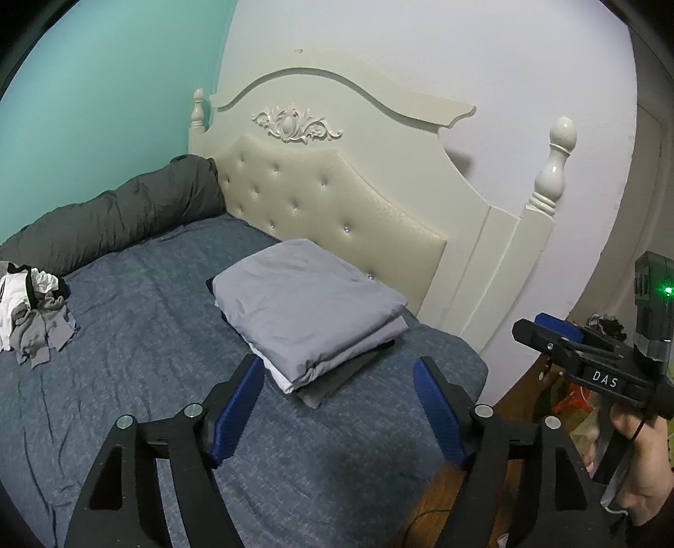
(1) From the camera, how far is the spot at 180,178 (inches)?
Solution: About 31.0 inches.
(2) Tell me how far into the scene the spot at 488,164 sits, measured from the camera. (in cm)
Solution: The spot at 488,164 sits about 49.1 centimetres away.
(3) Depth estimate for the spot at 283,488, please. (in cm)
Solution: Somewhere near 30.2 centimetres.
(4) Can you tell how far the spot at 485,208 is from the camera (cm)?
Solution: I'd say 46.4 centimetres.
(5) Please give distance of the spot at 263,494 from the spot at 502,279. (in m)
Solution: Estimated: 0.607 metres.
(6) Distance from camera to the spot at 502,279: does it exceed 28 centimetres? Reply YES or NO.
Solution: YES
